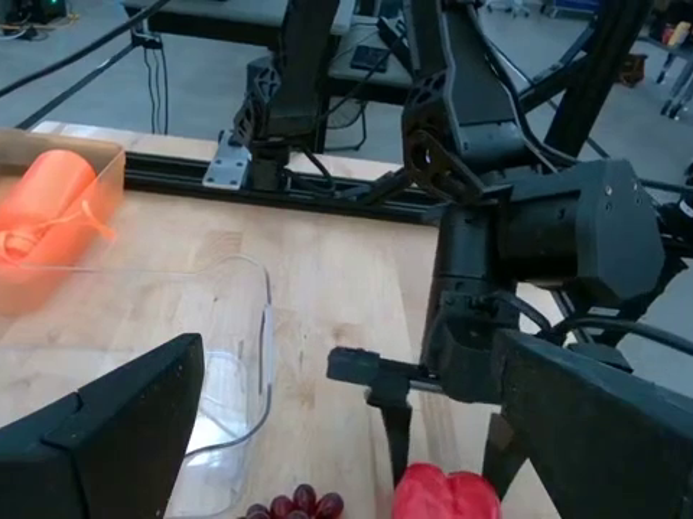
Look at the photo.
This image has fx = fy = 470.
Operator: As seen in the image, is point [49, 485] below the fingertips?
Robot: yes
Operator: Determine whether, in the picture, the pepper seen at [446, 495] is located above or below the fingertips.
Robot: below
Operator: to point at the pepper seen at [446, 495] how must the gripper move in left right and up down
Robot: 78 mm to the right, 175 mm down
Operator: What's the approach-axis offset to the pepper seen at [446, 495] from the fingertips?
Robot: approximately 123 mm
